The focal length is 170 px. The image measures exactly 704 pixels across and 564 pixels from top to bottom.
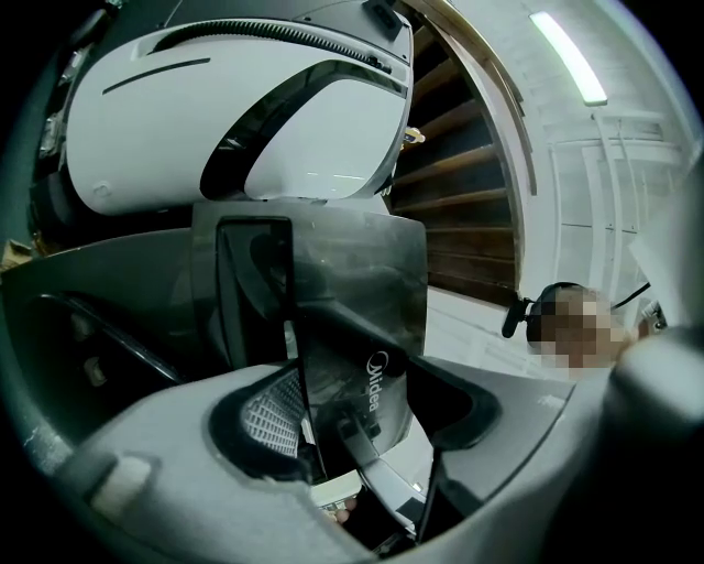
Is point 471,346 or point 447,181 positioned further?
point 471,346

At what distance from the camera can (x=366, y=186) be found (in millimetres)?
429

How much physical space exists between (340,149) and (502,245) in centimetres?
138.2

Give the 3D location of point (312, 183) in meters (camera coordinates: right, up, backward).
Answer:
(-0.107, 0.244, -0.390)

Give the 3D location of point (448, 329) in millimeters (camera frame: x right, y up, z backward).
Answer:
(1215, -676, -1929)

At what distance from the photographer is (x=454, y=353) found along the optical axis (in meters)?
1.827

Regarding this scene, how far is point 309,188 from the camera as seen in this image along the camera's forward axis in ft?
1.357

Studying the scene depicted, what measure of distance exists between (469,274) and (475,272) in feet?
0.245

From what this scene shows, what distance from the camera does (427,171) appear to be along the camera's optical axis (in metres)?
1.138

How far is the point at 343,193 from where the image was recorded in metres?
0.462

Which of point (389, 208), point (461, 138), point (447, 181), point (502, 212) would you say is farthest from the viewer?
point (389, 208)

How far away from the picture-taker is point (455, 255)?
1.432 meters

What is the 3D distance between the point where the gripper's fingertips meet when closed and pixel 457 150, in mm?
1338

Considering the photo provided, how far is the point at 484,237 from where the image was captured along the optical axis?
3.790 ft

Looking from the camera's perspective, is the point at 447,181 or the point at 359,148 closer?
the point at 359,148

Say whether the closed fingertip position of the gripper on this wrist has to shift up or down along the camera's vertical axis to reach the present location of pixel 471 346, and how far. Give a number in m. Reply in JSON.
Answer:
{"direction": "down", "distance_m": 0.657}

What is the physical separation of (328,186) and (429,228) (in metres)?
1.366

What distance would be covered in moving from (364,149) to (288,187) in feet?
0.679

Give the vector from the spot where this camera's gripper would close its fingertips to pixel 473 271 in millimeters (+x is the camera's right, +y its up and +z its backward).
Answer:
(1148, 113, -1298)

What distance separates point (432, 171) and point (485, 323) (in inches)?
56.17

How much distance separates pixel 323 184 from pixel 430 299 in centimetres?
187.8

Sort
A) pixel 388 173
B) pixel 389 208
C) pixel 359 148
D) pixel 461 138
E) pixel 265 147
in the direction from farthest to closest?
pixel 389 208 > pixel 461 138 > pixel 388 173 > pixel 359 148 > pixel 265 147

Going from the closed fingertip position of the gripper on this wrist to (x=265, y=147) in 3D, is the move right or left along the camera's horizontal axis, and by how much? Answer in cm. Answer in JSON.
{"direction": "left", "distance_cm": 17.7}

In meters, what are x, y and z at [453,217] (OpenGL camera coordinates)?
(0.850, 0.514, -1.251)

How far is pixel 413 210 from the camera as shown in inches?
64.81

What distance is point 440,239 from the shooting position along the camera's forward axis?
5.149 feet

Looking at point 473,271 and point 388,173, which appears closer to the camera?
point 388,173
